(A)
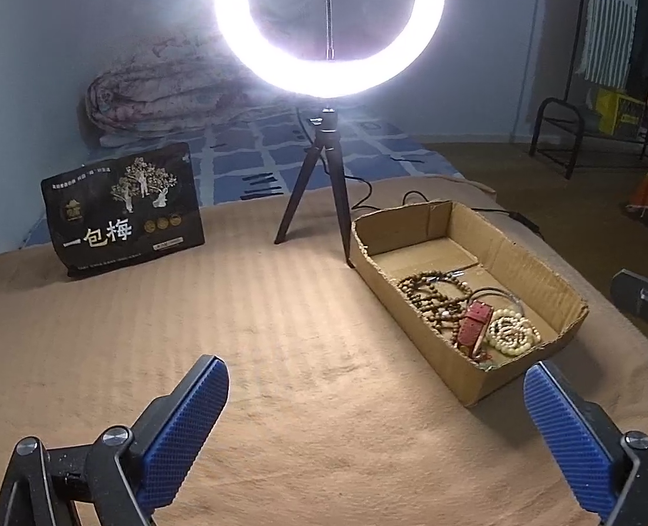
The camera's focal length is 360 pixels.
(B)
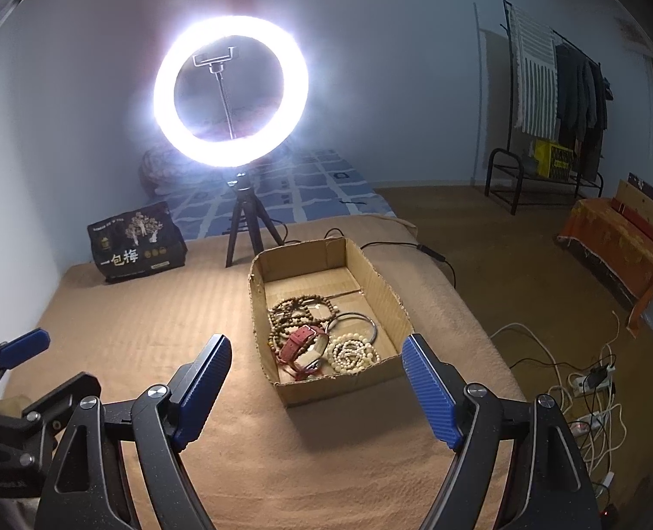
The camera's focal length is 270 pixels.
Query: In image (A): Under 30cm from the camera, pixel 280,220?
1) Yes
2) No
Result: 2
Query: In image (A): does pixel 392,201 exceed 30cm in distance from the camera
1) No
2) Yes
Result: 2
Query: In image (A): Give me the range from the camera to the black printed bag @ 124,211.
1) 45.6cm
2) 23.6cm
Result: 1
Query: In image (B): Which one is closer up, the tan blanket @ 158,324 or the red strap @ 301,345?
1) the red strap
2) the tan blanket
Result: 1
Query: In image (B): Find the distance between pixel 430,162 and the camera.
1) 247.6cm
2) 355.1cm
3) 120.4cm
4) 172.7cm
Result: 4
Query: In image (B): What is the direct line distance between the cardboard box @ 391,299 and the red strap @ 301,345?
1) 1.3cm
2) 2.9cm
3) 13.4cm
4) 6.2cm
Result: 3
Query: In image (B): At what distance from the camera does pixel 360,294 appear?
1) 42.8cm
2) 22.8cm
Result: 1
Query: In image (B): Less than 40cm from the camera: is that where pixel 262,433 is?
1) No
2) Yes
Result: 2
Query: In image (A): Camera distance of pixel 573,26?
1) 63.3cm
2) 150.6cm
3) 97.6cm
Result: 2
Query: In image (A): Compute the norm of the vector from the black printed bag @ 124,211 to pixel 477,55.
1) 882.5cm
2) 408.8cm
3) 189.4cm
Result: 3
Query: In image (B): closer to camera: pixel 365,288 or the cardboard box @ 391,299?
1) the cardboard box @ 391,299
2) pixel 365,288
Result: 1
